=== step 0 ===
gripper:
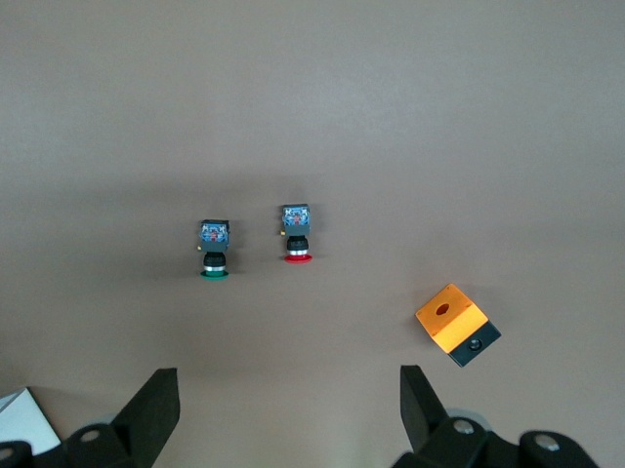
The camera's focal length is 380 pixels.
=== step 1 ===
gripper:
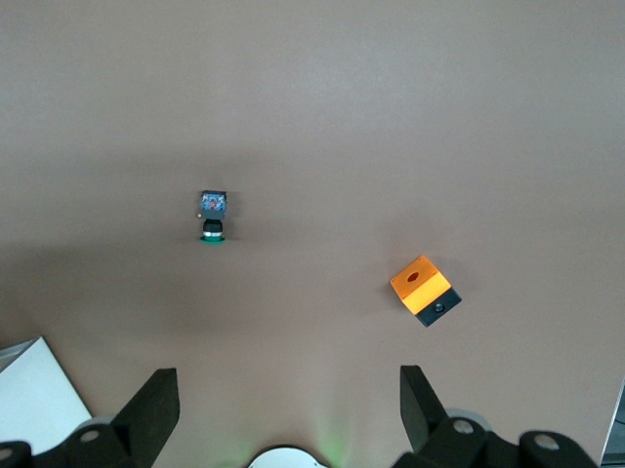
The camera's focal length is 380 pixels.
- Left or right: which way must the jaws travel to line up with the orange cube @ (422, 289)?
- Right, as far as I can tell.
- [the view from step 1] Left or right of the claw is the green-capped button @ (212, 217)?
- Left, as far as I can tell.
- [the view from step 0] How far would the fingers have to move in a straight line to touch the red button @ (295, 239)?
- I'd put it at 34.8 centimeters.
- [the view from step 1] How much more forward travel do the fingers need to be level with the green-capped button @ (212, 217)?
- The green-capped button @ (212, 217): 40.5 centimeters.
